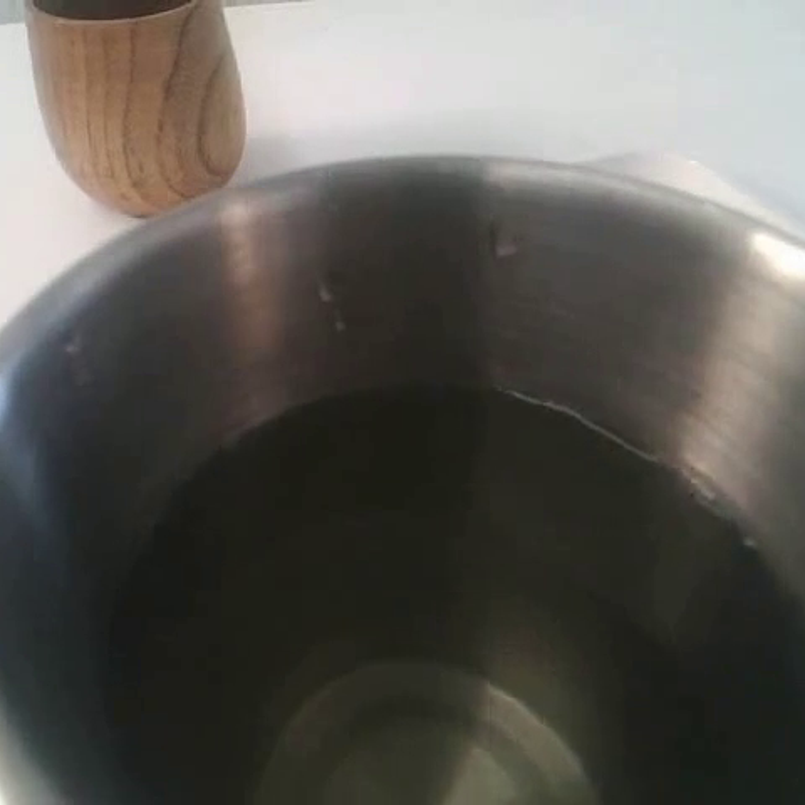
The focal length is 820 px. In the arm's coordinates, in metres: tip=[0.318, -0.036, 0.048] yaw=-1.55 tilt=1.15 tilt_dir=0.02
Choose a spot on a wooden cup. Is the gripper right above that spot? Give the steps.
Wooden cup: pixel (136, 76)
Where the gripper would land: (333, 780)
Error right in the picture ~ -0.066 m
Error up in the picture ~ 0.207 m
Picture right, in the arm's axes = (cos(yaw), sin(yaw)) = (cos(-1.55), sin(-1.55)) = (0.021, -1.000)
Picture up, in the arm's axes = (-sin(yaw), cos(yaw)) = (1.000, 0.021)
Move = error right * picture right + error up * picture up = -0.066 * (0.021, -1.000) + 0.207 * (1.000, 0.021) = (0.206, 0.070) m
Target = tip + move = (0.318, -0.036) + (0.206, 0.070) = (0.524, 0.034) m
Length of the move = sqrt(0.206**2 + 0.070**2) = 0.218 m
Lined up (within 0.02 m)? 0.218 >= 0.02, so no
